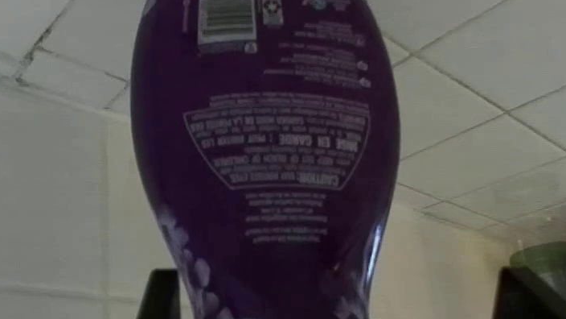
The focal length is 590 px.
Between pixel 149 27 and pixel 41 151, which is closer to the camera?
pixel 149 27

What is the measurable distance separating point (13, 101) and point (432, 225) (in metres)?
0.412

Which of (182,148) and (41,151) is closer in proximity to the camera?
(182,148)

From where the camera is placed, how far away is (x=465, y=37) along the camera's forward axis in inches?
13.29

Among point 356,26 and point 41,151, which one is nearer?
point 356,26

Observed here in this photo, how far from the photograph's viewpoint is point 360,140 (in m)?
0.214

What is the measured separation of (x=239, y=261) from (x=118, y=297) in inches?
5.86

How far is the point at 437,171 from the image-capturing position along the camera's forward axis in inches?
19.62

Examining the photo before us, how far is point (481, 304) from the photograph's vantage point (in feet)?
1.952

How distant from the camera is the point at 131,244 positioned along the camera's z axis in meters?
0.327

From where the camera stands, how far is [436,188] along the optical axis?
0.527 meters

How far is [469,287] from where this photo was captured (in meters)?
0.591

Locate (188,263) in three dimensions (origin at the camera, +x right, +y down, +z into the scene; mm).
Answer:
(-32, 35, 193)

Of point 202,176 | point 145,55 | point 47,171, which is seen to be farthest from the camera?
point 47,171

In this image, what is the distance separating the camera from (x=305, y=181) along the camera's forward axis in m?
0.199

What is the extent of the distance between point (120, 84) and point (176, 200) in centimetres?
15.5

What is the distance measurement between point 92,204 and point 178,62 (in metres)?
0.137

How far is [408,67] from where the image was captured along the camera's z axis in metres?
0.357

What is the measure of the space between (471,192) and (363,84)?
35.4 cm

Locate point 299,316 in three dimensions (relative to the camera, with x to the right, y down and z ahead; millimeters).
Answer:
(5, 48, 178)

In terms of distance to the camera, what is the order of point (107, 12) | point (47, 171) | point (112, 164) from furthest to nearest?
point (112, 164), point (47, 171), point (107, 12)

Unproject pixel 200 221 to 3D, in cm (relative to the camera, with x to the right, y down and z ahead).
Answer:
(-2.7, 2.1, 19.3)

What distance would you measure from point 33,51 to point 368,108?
178 mm
